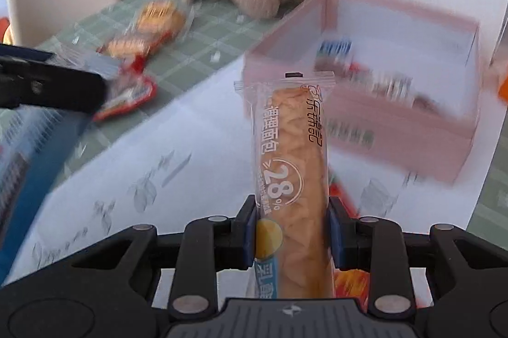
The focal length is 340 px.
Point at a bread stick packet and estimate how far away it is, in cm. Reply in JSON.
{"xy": [293, 266], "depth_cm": 11.1}
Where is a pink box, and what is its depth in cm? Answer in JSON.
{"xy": [431, 46], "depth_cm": 38.5}
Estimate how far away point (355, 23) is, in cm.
41.4
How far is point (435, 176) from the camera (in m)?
0.260
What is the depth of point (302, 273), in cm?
11.0
